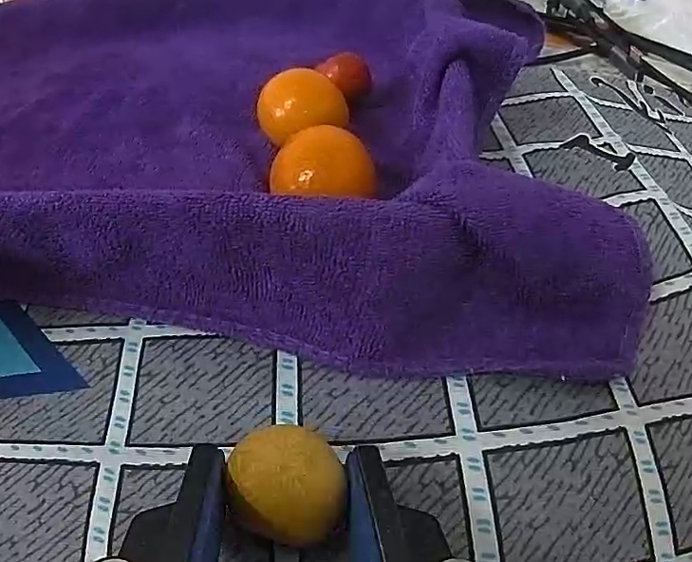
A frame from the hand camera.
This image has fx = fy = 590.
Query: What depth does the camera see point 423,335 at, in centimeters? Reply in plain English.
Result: The camera depth at point 423,335 is 14.0 centimeters.
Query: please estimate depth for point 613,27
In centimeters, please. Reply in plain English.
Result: The z-distance from the camera to point 613,27 is 31.5 centimeters.
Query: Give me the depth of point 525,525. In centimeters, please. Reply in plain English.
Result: The distance from the camera to point 525,525 comes out to 11.5 centimeters.
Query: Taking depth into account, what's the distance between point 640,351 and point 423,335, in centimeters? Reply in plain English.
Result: From point 640,351 to point 423,335 it is 6.2 centimeters.
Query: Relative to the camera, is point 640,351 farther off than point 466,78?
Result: nope
